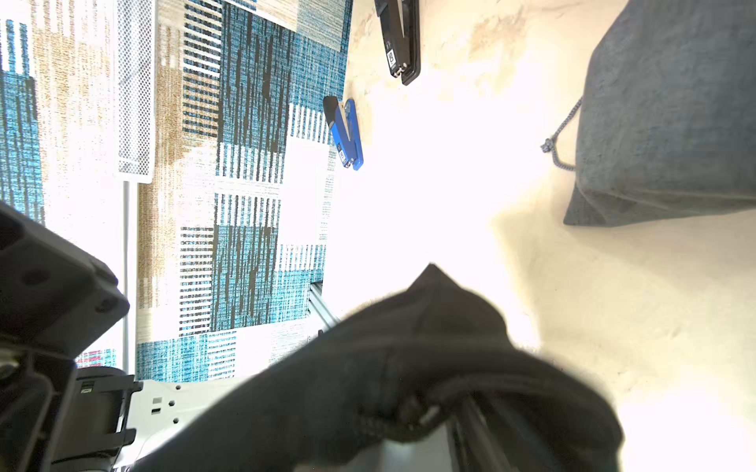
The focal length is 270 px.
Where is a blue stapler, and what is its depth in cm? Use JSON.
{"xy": [340, 115], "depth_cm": 54.6}
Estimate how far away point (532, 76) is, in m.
0.261
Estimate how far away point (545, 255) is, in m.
0.250
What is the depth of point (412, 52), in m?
0.399
